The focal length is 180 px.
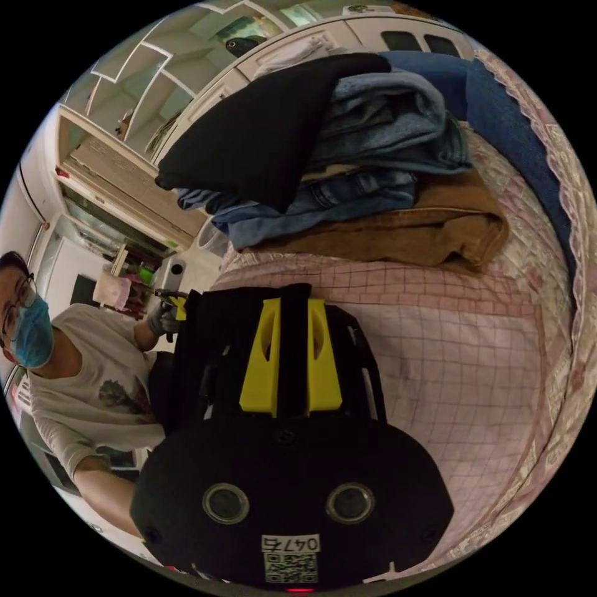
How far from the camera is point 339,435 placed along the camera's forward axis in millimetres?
43

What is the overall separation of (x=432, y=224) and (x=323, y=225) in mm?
125

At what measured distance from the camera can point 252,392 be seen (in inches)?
2.45

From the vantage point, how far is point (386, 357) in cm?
11.9

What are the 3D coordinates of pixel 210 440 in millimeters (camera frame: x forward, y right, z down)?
(40, -27, 44)

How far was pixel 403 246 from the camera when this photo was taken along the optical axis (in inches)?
5.72

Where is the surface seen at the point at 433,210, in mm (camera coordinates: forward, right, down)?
(135, 137, -90)

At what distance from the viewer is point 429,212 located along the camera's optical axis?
0.451 feet

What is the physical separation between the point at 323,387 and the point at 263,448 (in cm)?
3.4

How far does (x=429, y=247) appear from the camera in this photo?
0.130 m

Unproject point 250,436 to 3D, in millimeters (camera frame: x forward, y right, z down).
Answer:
(43, -15, 42)

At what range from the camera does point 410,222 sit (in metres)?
0.147

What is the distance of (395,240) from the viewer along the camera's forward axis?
0.498 ft

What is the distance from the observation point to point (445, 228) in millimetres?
122

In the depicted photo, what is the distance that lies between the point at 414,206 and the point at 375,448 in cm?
20.7

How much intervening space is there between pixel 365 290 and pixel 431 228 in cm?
9.4
